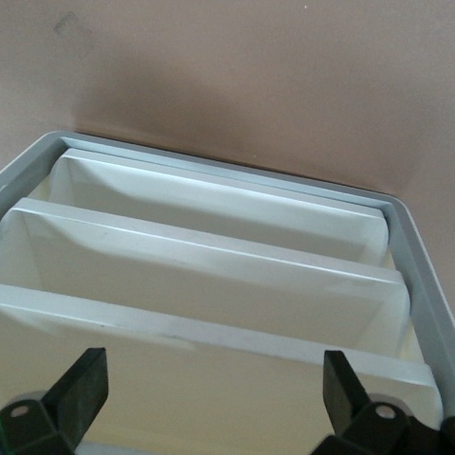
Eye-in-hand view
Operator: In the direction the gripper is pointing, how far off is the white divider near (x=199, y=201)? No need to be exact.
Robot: about 5 inches
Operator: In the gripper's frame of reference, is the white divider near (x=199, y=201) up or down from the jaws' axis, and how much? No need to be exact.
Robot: up 3 inches
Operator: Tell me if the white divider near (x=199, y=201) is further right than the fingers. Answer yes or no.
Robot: no
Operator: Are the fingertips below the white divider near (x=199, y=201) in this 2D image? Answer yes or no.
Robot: yes
